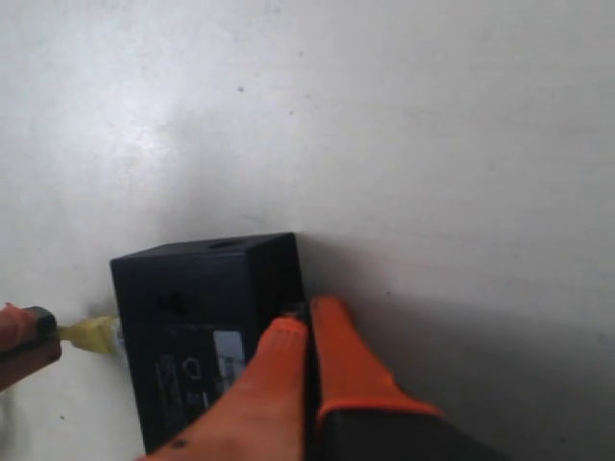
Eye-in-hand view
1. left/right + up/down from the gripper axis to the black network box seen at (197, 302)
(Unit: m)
left 0.027 m; up 0.015 m
